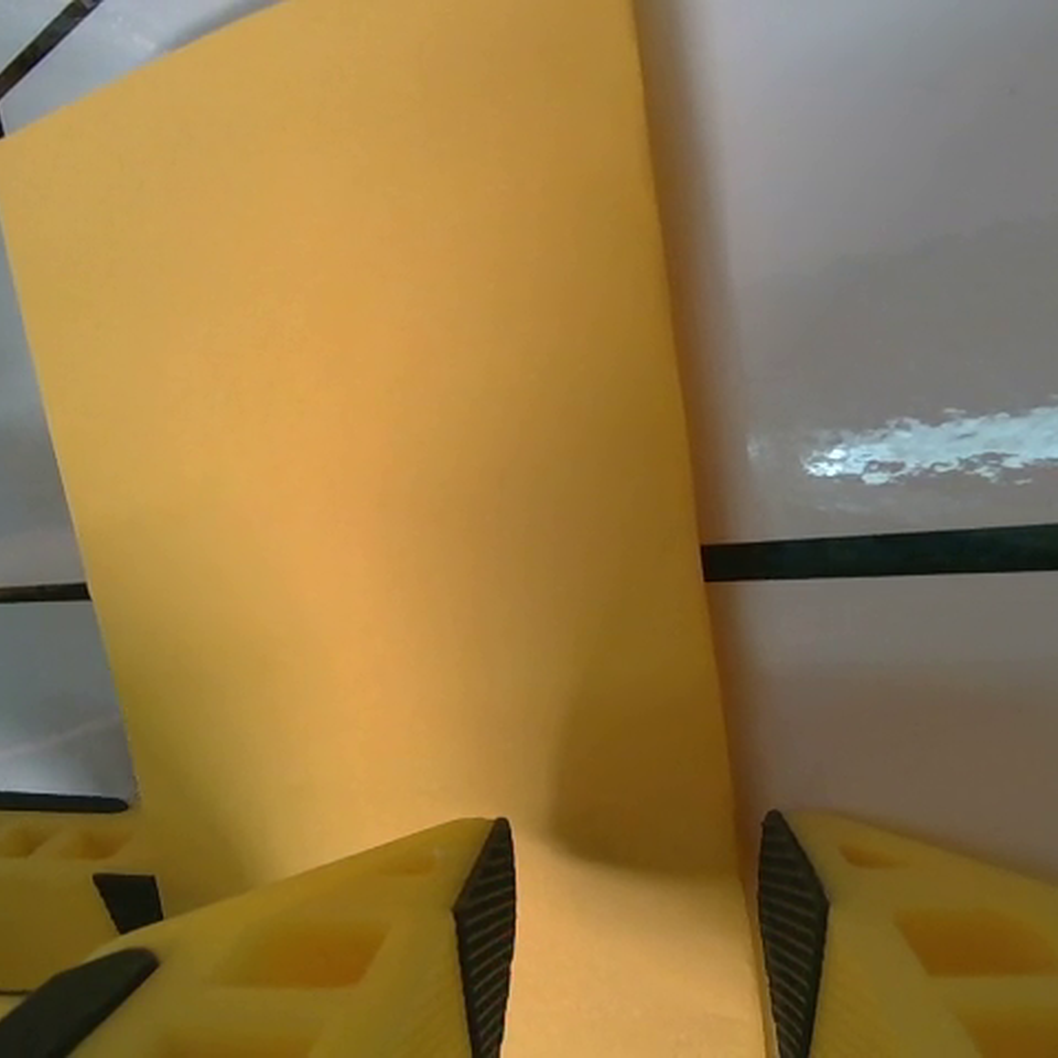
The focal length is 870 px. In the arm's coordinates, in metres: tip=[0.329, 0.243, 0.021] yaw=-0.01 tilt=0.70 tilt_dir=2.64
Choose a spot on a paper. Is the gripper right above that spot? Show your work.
Paper: pixel (358, 439)
Going straight down, the gripper lands at: (652, 851)
Gap right in the image ≈ -0.036 m
Gap up in the image ≈ 0.045 m
Image right, in the arm's axes = (cos(yaw), sin(yaw)) = (cos(-0.01), sin(-0.01)) = (1.000, -0.010)
Image up, in the arm's axes = (-sin(yaw), cos(yaw)) = (0.010, 1.000)
Move = gap right × image right + gap up × image up = -0.036 × (1.000, -0.010) + 0.045 × (0.010, 1.000) = (-0.036, 0.045) m
Target = tip + move = (0.329, 0.243) + (-0.036, 0.045) = (0.293, 0.288) m
Length of the move = √((-0.036)² + 0.045²) = 0.058 m
Lined up (within 0.02 m)? 0.058 ≥ 0.02, so no
